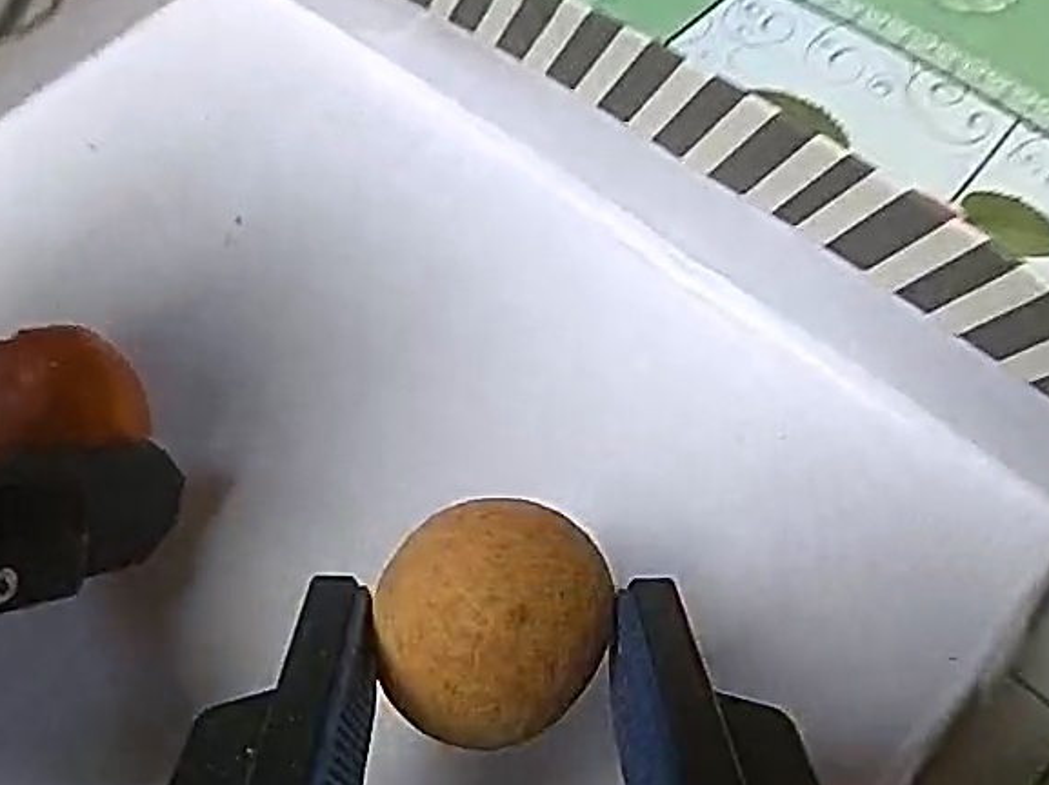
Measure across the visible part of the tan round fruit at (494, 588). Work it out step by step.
Physical span ~ 2.7 cm
Edge pixels: (494, 498), (494, 751)
Span in the image = 751 - 498 = 253 px
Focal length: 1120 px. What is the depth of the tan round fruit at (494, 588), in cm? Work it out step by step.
Depth = focal length * physical span / span in the image = 1120 * 2.7 / 253 = 12.0 cm
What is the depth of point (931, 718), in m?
0.136
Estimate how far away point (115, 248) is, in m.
0.205
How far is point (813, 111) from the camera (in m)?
0.206
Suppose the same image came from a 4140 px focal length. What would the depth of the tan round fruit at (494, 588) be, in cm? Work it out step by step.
Depth = focal length * physical span / span in the image = 4140 * 2.7 / 253 = 44.2 cm
